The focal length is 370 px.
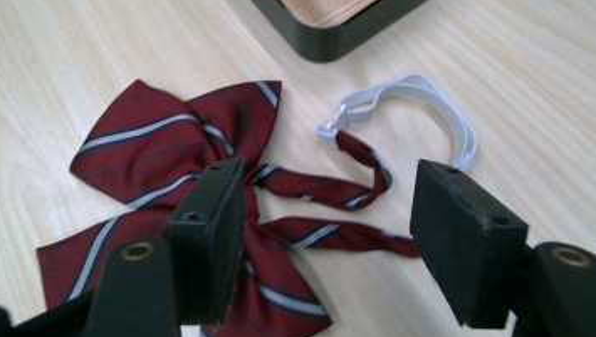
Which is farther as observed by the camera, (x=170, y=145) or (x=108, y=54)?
(x=108, y=54)

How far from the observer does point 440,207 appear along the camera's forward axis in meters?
0.088

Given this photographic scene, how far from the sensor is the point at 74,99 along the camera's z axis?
198 millimetres

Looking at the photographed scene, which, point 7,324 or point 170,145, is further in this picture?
point 170,145

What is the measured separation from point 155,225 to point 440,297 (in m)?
0.134

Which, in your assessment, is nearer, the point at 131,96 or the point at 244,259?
the point at 244,259

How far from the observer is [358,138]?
188mm

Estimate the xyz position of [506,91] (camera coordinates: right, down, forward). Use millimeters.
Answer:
(111, -41, 194)

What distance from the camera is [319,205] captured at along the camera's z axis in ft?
0.587

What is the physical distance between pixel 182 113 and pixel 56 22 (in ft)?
0.362

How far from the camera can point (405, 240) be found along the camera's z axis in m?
0.168

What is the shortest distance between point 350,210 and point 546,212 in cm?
9.4

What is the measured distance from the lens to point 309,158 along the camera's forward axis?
0.185 metres

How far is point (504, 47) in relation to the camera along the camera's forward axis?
20.1 cm

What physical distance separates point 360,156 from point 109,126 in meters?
0.127

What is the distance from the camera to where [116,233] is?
16.6 centimetres

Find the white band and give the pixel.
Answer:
(445, 111)

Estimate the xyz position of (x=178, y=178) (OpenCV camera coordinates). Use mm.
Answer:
(-58, 5, 175)
